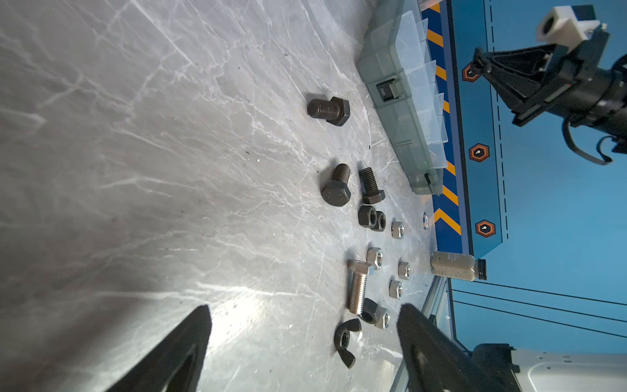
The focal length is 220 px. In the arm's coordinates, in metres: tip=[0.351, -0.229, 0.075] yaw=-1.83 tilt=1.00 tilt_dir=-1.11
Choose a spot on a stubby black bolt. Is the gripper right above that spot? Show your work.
Stubby black bolt: at (375, 195)
Where the gripper would land: (226, 290)
Gap right in the image ≈ 0.179 m
Gap up in the image ≈ 0.068 m
Image right, in the arm's axes = (cos(yaw), sin(yaw)) = (cos(-1.83), sin(-1.83)) = (-0.256, -0.967)
Image up, in the arm's axes = (-sin(yaw), cos(yaw)) = (0.967, -0.256)
Move = gap right · image right + gap up · image up = 0.179 · (-0.256, -0.967) + 0.068 · (0.967, -0.256) = (0.020, -0.191) m
New position = tip + move = (0.351, -0.229) + (0.020, -0.191) = (0.371, -0.420) m
Distance to move = √(0.020² + (-0.191)²) = 0.192 m
Lined up (within 0.02 m)? 0.192 ≥ 0.02, so no
